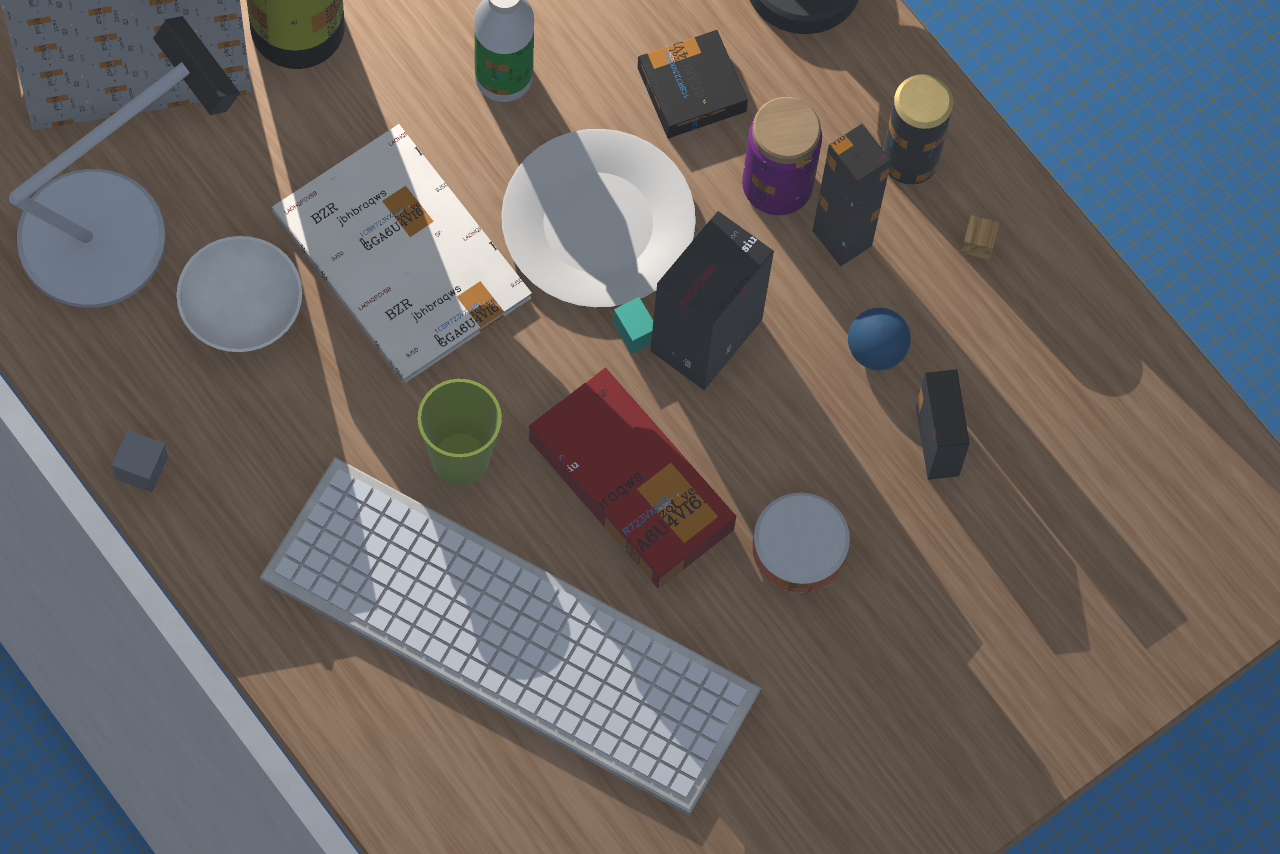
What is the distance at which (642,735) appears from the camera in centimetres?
356.6

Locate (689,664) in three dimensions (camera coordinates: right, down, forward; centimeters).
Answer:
(4.3, 20.9, 359.3)

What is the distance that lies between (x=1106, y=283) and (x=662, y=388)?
42.2 cm

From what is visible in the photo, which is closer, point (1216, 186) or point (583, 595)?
point (583, 595)

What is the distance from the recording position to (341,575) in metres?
3.607

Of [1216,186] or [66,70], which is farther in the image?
[1216,186]

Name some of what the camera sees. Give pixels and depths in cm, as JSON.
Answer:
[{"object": "cup", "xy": [459, 429], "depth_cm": 366.4}]

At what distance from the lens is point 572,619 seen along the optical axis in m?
3.601

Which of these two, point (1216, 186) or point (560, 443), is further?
point (1216, 186)

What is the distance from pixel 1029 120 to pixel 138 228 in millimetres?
1372

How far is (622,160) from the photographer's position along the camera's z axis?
12.346 feet

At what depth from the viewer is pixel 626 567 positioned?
143.19 inches

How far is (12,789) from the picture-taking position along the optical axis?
4.412m

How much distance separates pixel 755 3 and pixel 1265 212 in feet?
3.556

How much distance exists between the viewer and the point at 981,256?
3.750 meters

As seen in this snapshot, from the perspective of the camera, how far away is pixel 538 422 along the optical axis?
3639 mm

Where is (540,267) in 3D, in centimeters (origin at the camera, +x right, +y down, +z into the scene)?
(-9.1, -14.5, 372.1)

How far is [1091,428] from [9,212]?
100.4cm
